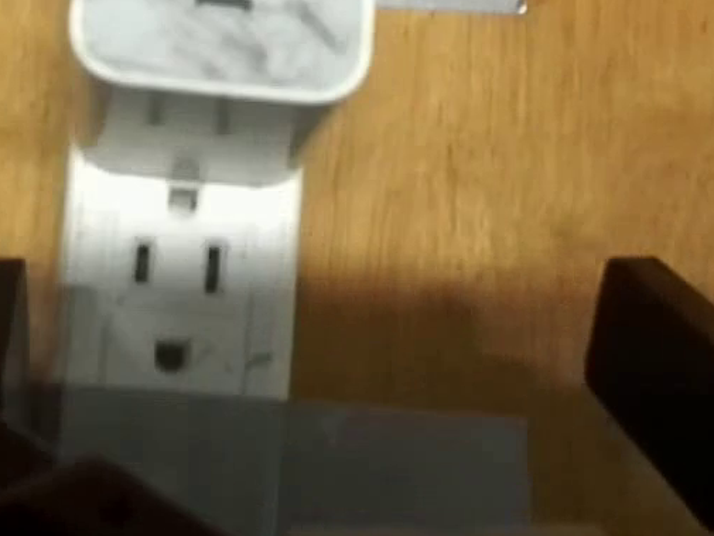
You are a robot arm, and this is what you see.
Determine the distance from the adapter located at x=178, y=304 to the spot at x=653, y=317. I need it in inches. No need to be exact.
3 inches

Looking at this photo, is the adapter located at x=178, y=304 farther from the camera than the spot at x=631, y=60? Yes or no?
no

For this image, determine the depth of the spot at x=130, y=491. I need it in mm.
91 millimetres

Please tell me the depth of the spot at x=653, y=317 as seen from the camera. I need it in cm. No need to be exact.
16 centimetres

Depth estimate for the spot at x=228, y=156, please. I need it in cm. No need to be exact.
18 centimetres

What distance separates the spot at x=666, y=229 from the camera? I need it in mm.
237 millimetres

